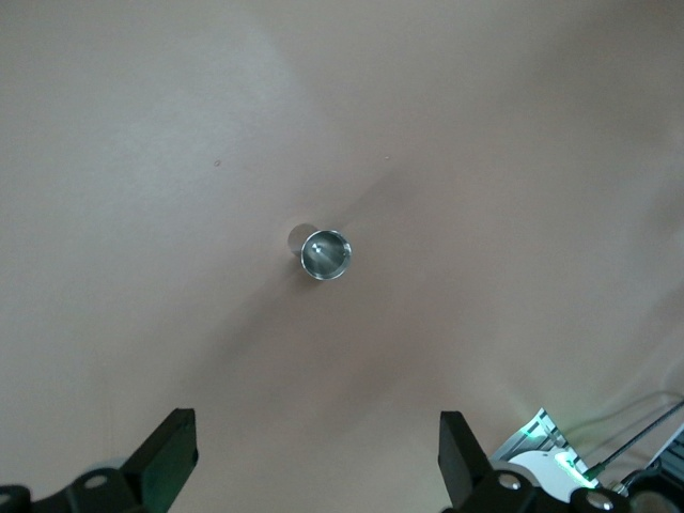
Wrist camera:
Q: Fingertips to the shiny metal cup, what's the distance (inches)? No need to be exact.
A: about 10 inches
